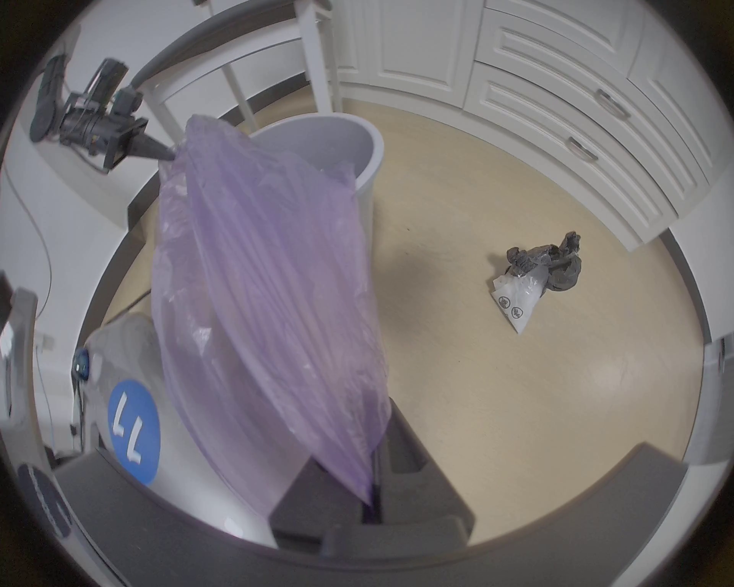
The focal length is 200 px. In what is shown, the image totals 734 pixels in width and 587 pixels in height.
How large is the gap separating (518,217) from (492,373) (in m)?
0.393

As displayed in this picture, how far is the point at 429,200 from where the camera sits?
0.443 metres

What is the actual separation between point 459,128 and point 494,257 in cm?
55.4

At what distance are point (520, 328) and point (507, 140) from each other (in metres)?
0.629

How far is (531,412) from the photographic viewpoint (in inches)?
10.82

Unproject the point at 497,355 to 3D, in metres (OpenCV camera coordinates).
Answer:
(0.242, 0.115, 0.319)

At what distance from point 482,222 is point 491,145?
0.406m

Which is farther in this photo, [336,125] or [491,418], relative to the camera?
[491,418]

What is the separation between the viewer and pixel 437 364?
32.4 centimetres

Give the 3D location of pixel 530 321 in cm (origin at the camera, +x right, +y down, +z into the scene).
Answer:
(33.2, 5.5, 33.3)

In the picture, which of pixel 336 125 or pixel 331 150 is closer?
pixel 336 125

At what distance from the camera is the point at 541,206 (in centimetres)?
42.6

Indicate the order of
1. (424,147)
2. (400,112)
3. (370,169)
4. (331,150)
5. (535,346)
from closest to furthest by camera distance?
(370,169)
(331,150)
(535,346)
(424,147)
(400,112)

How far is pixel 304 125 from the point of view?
22.6 cm

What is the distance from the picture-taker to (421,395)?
0.309m

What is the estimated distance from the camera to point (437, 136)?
0.543 m

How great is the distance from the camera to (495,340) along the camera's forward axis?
1.077ft

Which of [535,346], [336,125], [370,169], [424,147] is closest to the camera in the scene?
[370,169]

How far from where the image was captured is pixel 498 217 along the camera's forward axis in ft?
1.372

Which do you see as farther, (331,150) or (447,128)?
(447,128)

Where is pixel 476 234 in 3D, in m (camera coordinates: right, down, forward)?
(0.246, -0.135, 0.405)

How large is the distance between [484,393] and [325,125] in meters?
0.497

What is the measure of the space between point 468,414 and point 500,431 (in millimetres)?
79
